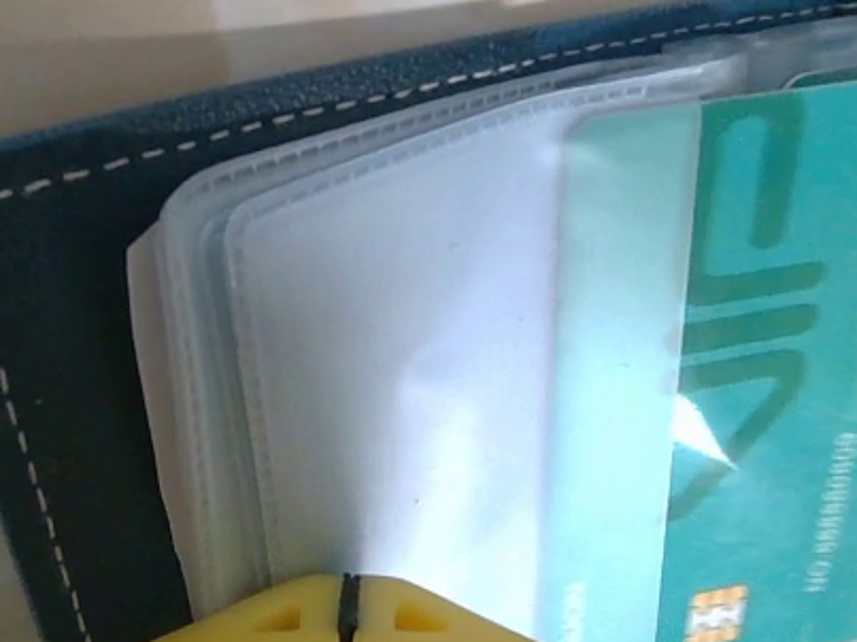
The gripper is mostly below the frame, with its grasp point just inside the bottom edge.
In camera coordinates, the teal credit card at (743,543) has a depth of 11.4 centimetres.
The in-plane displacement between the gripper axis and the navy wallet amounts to 2.6 centimetres to the left and 5.0 centimetres up.
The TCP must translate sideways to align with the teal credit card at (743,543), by 5.5 centimetres to the right.
